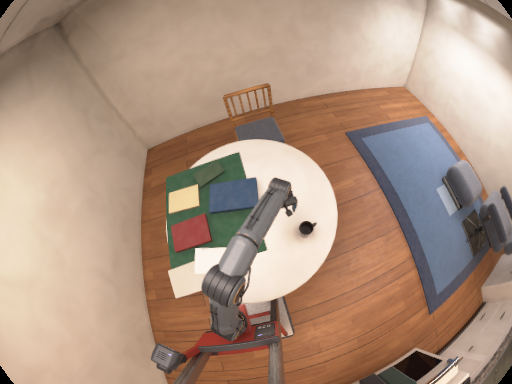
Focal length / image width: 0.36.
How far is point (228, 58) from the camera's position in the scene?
1.999 metres

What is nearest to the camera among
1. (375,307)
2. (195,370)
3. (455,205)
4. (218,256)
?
(195,370)

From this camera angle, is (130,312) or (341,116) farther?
(341,116)

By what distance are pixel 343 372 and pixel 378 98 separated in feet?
13.632

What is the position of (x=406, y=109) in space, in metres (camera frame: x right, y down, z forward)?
(2.856, -1.565, 2.474)

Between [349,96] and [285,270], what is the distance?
3.178 metres

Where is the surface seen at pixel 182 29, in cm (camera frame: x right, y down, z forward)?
(-86.3, -190.8, 147.5)

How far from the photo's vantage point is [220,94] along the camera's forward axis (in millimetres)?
2464

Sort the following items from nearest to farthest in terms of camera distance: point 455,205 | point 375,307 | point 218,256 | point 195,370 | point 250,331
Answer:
1. point 195,370
2. point 250,331
3. point 218,256
4. point 375,307
5. point 455,205

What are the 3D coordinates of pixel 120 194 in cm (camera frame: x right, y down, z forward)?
(-171.4, 3.2, 192.6)

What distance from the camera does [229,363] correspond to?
1.302 meters

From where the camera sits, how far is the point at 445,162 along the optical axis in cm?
184.1

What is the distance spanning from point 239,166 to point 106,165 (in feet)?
5.719

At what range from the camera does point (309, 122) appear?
255.7 cm

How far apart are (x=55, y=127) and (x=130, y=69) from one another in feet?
4.015

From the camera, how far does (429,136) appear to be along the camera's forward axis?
2.101 meters

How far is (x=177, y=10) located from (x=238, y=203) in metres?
2.248

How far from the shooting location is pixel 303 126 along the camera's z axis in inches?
99.75

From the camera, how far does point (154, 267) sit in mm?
1897

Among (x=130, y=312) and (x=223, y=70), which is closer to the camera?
(x=130, y=312)

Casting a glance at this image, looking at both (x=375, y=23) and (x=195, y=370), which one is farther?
(x=375, y=23)

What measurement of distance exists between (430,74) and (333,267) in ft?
13.326

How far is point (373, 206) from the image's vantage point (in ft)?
6.022
